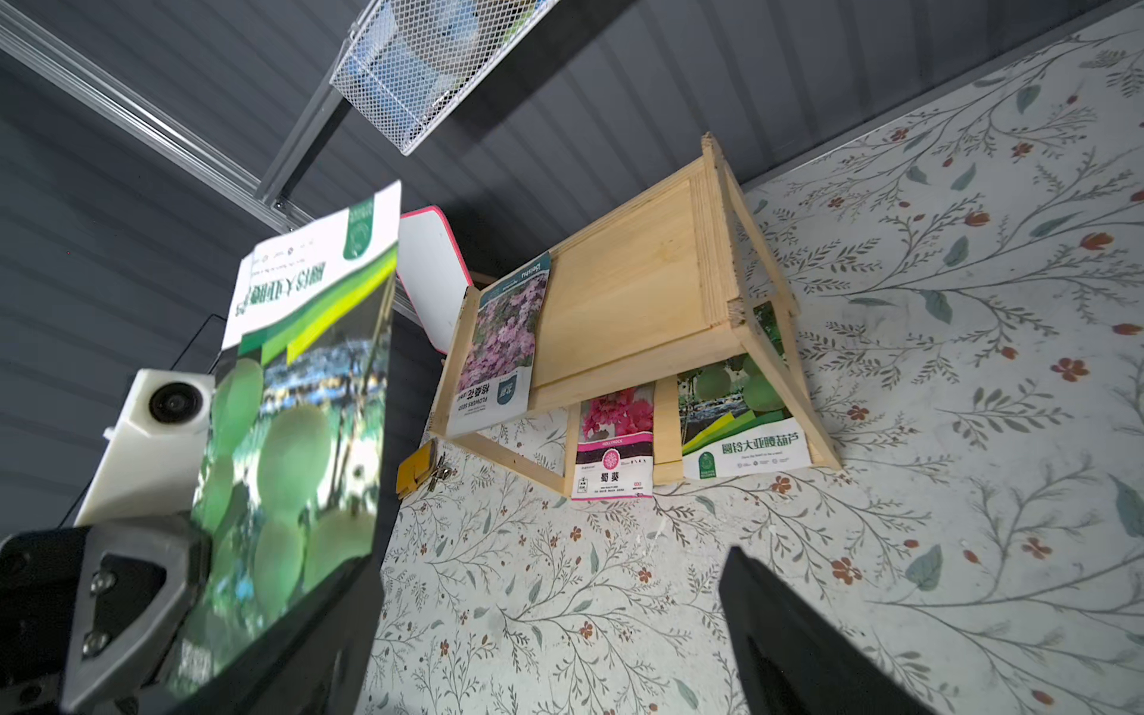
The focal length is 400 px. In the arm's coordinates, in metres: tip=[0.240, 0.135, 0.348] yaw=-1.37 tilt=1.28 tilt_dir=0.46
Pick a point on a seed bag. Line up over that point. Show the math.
Seed bag: at (304, 401)
Spot straight below the gripper: (865, 684)
Error right in the image ≈ -0.086 m
Error up in the image ≈ 0.061 m
Image right, in the arm's axes = (cos(yaw), sin(yaw)) = (cos(-1.37), sin(-1.37)) = (0.199, -0.980)
Image up, in the arm's axes = (-sin(yaw), cos(yaw)) = (0.980, 0.199)
Move = error right * image right + error up * image up = -0.086 * (0.199, -0.980) + 0.061 * (0.980, 0.199) = (0.043, 0.096) m
Goal = tip + move = (0.240, 0.135) + (0.043, 0.096) = (0.283, 0.231) m
Distance to move = sqrt(0.043^2 + 0.096^2) = 0.105 m
Lined up already (within 0.02 m)? 0.105 >= 0.02, so no
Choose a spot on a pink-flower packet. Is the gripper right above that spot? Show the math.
Pink-flower packet: at (613, 438)
Spot straight below the gripper: (865, 684)
Error right in the image ≈ -0.170 m
Error up in the image ≈ 0.236 m
Image right, in the arm's axes = (cos(yaw), sin(yaw)) = (cos(-1.37), sin(-1.37)) = (0.199, -0.980)
Image up, in the arm's axes = (-sin(yaw), cos(yaw)) = (0.980, 0.199)
Move = error right * image right + error up * image up = -0.170 * (0.199, -0.980) + 0.236 * (0.980, 0.199) = (0.197, 0.214) m
Goal = tip + move = (0.240, 0.135) + (0.197, 0.214) = (0.437, 0.349) m
Distance to move = sqrt(0.197^2 + 0.214^2) = 0.291 m
Lined up (within 0.02 m)? 0.291 >= 0.02, so no
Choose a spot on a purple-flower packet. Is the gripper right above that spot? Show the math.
Purple-flower packet: at (503, 347)
Spot straight below the gripper: (865, 684)
Error right in the image ≈ -0.164 m
Error up in the image ≈ 0.239 m
Image right, in the arm's axes = (cos(yaw), sin(yaw)) = (cos(-1.37), sin(-1.37)) = (0.199, -0.980)
Image up, in the arm's axes = (-sin(yaw), cos(yaw)) = (0.980, 0.199)
Move = error right * image right + error up * image up = -0.164 * (0.199, -0.980) + 0.239 * (0.980, 0.199) = (0.202, 0.208) m
Goal = tip + move = (0.240, 0.135) + (0.202, 0.208) = (0.442, 0.343) m
Distance to move = sqrt(0.202^2 + 0.208^2) = 0.290 m
Lined up (within 0.02 m)? 0.290 >= 0.02, so no
